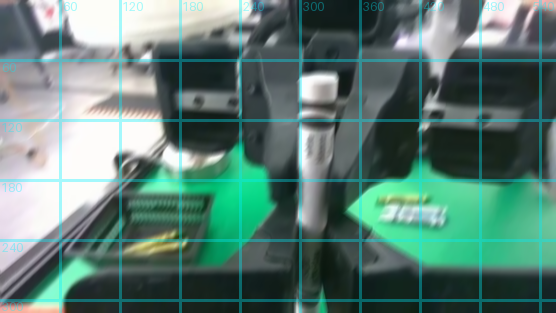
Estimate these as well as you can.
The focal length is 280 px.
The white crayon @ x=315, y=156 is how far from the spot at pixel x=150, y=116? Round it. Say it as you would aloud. one hundred nineteen inches
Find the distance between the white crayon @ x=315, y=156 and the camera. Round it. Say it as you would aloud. three inches
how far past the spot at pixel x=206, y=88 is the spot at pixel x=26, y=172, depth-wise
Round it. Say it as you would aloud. seventy-four inches
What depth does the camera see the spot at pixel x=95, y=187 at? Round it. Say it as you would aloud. seventy-four inches
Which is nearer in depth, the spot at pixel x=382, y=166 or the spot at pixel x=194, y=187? the spot at pixel x=382, y=166
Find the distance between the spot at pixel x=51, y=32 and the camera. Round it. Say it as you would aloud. one hundred sixty-eight inches
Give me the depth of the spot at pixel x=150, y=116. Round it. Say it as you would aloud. one hundred ten inches
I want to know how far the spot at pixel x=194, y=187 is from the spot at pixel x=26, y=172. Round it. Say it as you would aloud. ninety inches
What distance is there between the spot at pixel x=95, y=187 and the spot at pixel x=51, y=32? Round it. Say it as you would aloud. one hundred fifty-five inches
